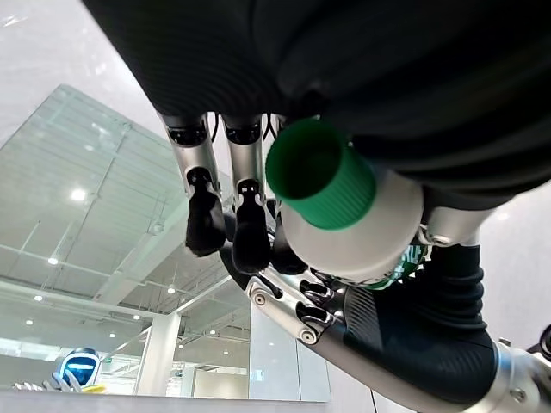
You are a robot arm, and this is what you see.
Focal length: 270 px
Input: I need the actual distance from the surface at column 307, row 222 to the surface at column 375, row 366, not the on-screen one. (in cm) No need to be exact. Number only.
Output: 12
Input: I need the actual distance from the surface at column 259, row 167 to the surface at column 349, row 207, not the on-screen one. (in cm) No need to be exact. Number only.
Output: 7
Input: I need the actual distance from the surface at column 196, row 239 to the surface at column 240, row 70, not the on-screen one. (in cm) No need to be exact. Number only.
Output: 9
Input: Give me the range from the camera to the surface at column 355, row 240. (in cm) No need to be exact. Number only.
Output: 10
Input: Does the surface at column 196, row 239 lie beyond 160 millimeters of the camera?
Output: No
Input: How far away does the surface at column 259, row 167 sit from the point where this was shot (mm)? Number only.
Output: 147
